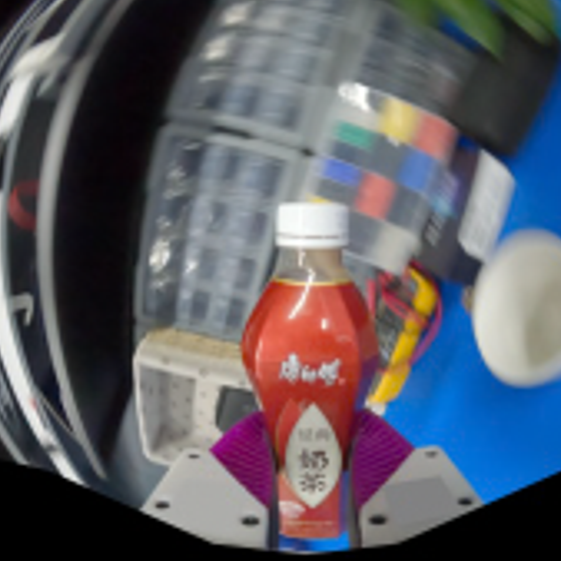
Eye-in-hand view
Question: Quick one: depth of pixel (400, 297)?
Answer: 13.0 inches

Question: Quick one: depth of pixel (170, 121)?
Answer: 11.7 inches

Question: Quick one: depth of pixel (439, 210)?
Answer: 10.9 inches

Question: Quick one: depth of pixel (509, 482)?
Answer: 5.2 inches

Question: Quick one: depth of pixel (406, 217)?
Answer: 11.7 inches

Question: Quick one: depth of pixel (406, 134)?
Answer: 10.5 inches

